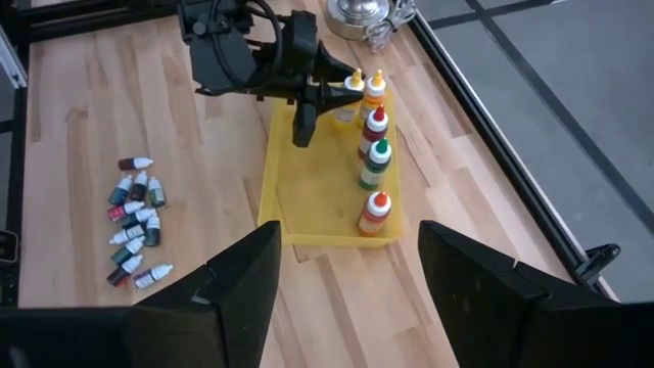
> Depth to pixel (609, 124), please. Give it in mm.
Approx. 1646mm
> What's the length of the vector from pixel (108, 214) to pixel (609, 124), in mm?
Approx. 2128mm
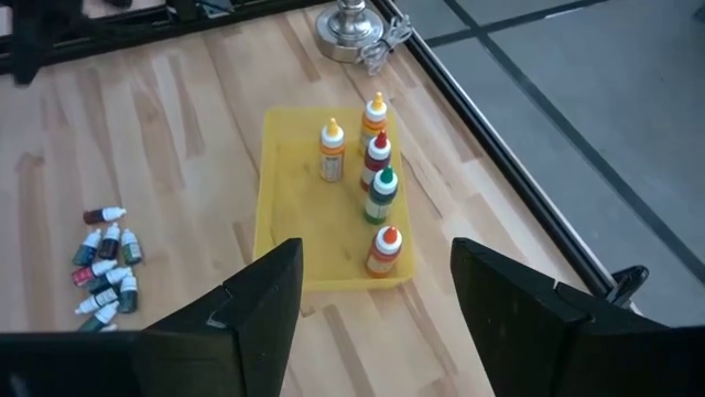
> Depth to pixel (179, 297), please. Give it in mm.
Approx. 437mm
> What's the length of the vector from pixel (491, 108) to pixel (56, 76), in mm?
Approx. 1700mm
